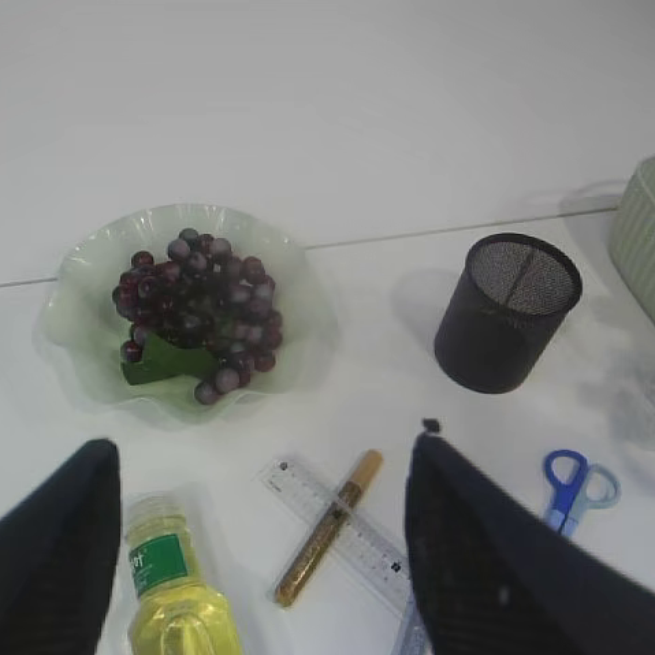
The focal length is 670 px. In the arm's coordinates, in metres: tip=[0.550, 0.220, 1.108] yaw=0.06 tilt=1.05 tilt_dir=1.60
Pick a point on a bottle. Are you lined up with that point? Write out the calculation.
Bottle: at (175, 602)
Where the gripper would land if lowered straight down: below the image
Error right in the image ≈ -0.030 m
Error up in the image ≈ 0.061 m
Image right, in the arm's axes = (cos(yaw), sin(yaw)) = (cos(0.06), sin(0.06)) = (0.998, 0.060)
Image up, in the arm's axes = (-sin(yaw), cos(yaw)) = (-0.060, 0.998)
Move = error right × image right + error up × image up = -0.030 × (0.998, 0.060) + 0.061 × (-0.060, 0.998) = (-0.034, 0.059) m
Goal = tip + move = (0.550, 0.220) + (-0.034, 0.059) = (0.516, 0.279) m
Length of the move = √((-0.034)² + 0.059²) = 0.068 m
Lined up (within 0.02 m)? 0.068 ≥ 0.02, so no
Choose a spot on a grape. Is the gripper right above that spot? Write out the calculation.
Grape: at (197, 315)
Where the gripper would land if lowered straight down: below the image
Error right in the image ≈ -0.031 m
Error up in the image ≈ 0.273 m
Image right, in the arm's axes = (cos(yaw), sin(yaw)) = (cos(0.06), sin(0.06)) = (0.998, 0.060)
Image up, in the arm's axes = (-sin(yaw), cos(yaw)) = (-0.060, 0.998)
Move = error right × image right + error up × image up = -0.031 × (0.998, 0.060) + 0.273 × (-0.060, 0.998) = (-0.047, 0.271) m
Goal = tip + move = (0.550, 0.220) + (-0.047, 0.271) = (0.503, 0.491) m
Length of the move = √((-0.047)² + 0.271²) = 0.275 m
Lined up (within 0.02 m)? 0.275 ≥ 0.02, so no
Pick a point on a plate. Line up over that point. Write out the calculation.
Plate: at (79, 322)
Where the gripper would land if lowered straight down: below the image
Error right in the image ≈ -0.125 m
Error up in the image ≈ 0.273 m
Image right, in the arm's axes = (cos(yaw), sin(yaw)) = (cos(0.06), sin(0.06)) = (0.998, 0.060)
Image up, in the arm's axes = (-sin(yaw), cos(yaw)) = (-0.060, 0.998)
Move = error right × image right + error up × image up = -0.125 × (0.998, 0.060) + 0.273 × (-0.060, 0.998) = (-0.141, 0.265) m
Goal = tip + move = (0.550, 0.220) + (-0.141, 0.265) = (0.409, 0.485) m
Length of the move = √((-0.141)² + 0.265²) = 0.300 m
Lined up already (within 0.02 m)? 0.300 ≥ 0.02, so no
